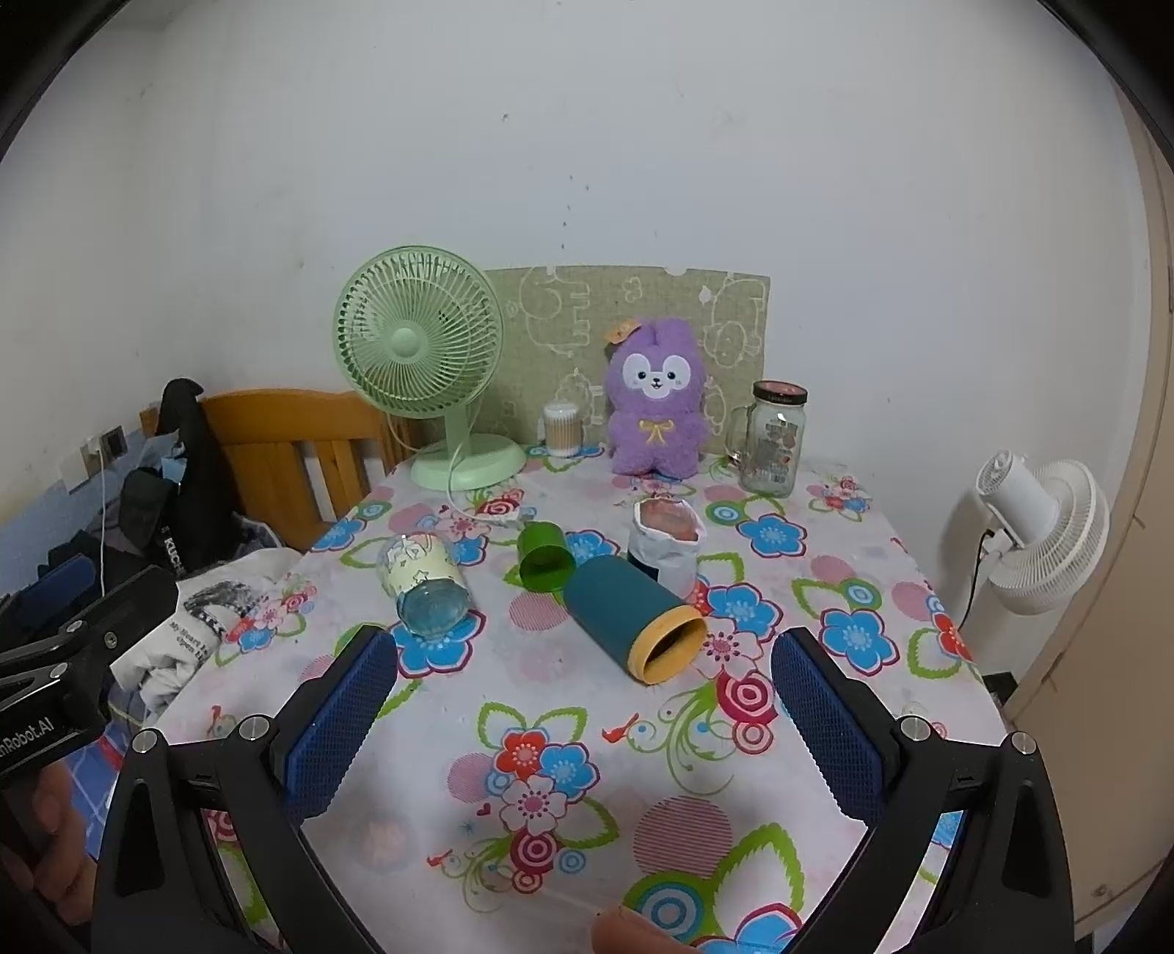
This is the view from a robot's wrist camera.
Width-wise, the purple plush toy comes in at 12.4 cm.
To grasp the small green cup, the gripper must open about 4.8 cm.
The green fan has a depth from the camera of 45.7 cm.
